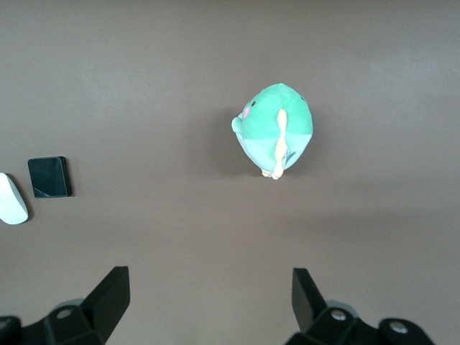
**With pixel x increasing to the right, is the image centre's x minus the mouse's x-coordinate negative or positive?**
Positive.

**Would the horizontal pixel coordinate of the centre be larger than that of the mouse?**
Yes.

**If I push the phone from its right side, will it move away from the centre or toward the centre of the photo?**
Away from the centre.

